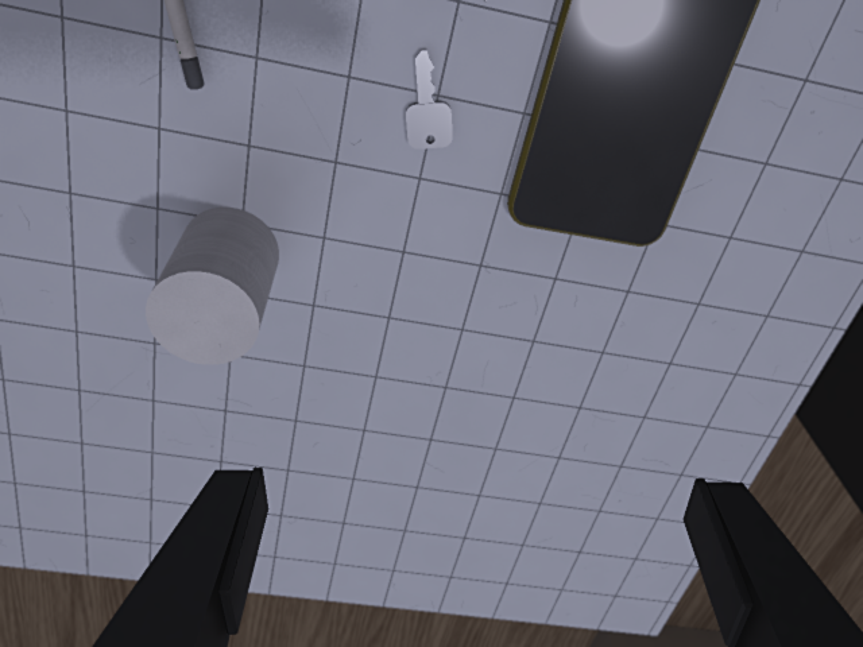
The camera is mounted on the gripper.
Q1. how far r the fingers from the cylinder
A1. 190 millimetres

Q2. how much to nudge the hand left or right for the key
A2. Left by 13 millimetres

Q3. how far forward along the approach axis is the key relative to the finger tips
A3. 217 millimetres

Q4. Gripper needs to go left or right to reach the phone?
A4. Right

Q5. How far ahead of the fingertips, in the direction they point, is the phone?
A5. 216 millimetres

Q6. Lateral offset direction of pixel 641,619 relative to the TCP: left or right?
A6. Right

Q7. What forward distance along the tool axis separates the fingertips from pixel 641,619?
A7. 220 millimetres

